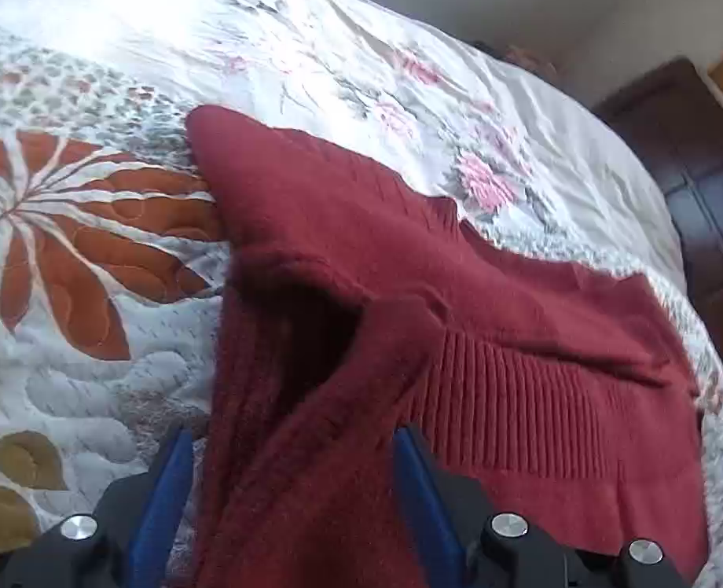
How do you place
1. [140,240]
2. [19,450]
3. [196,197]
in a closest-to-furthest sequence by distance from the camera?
[19,450], [140,240], [196,197]

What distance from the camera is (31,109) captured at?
0.793 ft

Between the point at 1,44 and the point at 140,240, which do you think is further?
the point at 1,44

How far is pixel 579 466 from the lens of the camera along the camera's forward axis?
0.248m

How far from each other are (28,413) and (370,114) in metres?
0.722

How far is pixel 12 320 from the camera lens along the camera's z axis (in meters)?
0.144

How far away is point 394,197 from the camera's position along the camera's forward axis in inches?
15.40

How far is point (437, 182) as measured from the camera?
73.6 centimetres

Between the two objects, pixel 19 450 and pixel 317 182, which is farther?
pixel 317 182

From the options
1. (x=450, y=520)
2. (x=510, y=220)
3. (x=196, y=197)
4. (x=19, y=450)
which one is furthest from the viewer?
(x=510, y=220)

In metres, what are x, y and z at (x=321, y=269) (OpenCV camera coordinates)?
(-0.017, -0.010, 0.199)

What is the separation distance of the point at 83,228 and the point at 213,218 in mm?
66

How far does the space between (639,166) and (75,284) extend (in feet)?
4.231

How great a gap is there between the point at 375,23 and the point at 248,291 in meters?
0.927

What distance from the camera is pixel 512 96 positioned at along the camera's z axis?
1056 millimetres

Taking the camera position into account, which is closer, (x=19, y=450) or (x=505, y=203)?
(x=19, y=450)

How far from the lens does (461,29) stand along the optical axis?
65.94 inches

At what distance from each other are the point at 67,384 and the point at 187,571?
0.084m

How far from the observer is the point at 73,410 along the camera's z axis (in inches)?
5.86

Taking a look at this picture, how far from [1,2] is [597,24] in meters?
2.087

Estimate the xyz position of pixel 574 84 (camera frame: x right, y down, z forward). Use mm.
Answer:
(902, -851, 1719)

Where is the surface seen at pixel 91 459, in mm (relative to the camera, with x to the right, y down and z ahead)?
(-95, 60, 146)

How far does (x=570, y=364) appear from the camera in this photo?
0.979ft
